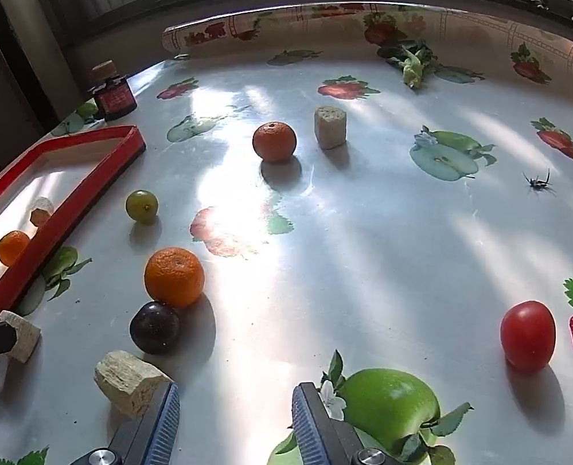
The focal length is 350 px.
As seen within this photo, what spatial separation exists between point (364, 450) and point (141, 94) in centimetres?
62.8

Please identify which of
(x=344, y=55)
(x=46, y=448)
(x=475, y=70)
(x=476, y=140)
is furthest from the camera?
(x=344, y=55)

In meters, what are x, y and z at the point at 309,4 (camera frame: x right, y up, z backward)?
(0.055, 0.400, -0.522)

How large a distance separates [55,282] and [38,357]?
7.0cm

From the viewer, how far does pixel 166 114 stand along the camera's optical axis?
1.450 feet

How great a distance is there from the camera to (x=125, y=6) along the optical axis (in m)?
1.54

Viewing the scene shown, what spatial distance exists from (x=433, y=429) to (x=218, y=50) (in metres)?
0.70

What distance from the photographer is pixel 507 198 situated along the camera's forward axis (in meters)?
0.24

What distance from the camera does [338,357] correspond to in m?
0.16

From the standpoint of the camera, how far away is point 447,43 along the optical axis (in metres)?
0.51

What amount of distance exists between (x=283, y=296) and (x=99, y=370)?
107mm

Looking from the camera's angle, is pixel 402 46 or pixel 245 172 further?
pixel 402 46

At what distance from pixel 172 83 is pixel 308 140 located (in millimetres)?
362

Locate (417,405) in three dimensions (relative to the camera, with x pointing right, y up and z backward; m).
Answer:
(0.063, -0.075, -0.140)

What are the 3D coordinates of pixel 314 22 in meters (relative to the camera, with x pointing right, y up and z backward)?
(0.061, 0.367, -0.537)

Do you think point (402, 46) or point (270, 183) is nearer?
point (270, 183)

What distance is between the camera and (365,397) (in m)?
0.15

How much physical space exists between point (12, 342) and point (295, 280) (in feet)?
0.58

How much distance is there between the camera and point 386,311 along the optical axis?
7.10 inches

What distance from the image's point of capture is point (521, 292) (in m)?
0.18

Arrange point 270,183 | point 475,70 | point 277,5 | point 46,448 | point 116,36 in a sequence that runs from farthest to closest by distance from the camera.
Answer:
point 116,36
point 277,5
point 475,70
point 270,183
point 46,448

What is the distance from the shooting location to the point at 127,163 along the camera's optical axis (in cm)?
34.2

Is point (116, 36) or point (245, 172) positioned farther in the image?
point (116, 36)
